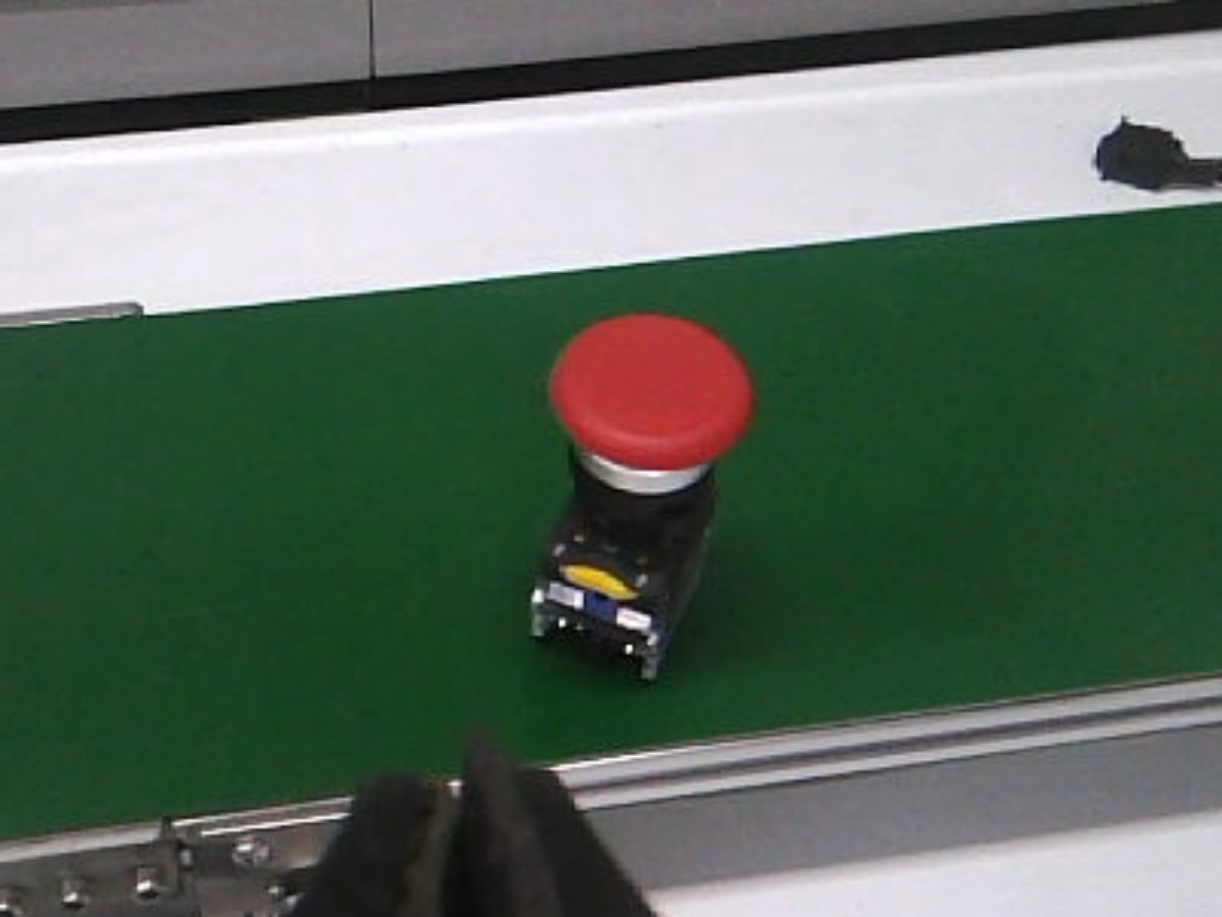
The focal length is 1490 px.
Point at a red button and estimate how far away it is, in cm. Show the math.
Pixel: (652, 392)
Edge pixels: (551, 392), (753, 392)
Size in the image = 753 - 551 = 202 px
Real size ≈ 3.8 cm
Distance from the camera = focal length · real size / size in the image = 1490 · 3.8 / 202 = 28.0 cm
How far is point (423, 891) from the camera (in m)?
0.097
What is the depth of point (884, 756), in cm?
33.1
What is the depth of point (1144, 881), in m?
0.375
